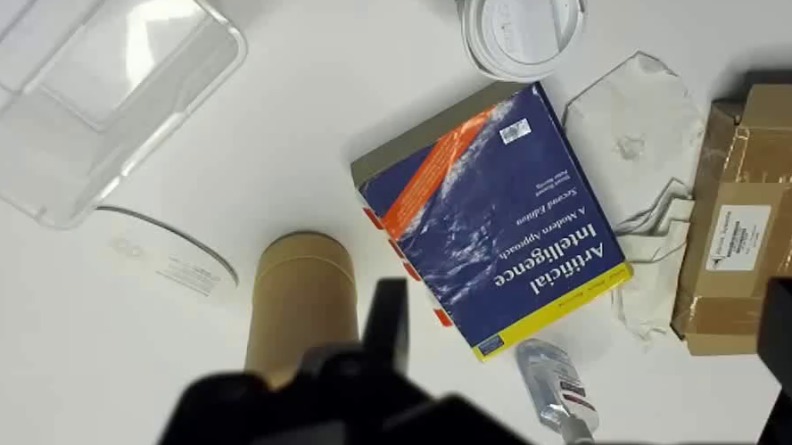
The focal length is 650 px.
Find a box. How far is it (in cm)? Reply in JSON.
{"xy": [780, 137], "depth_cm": 60.9}
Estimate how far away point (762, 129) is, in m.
0.60
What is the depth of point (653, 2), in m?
0.59
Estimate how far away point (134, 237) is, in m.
0.61
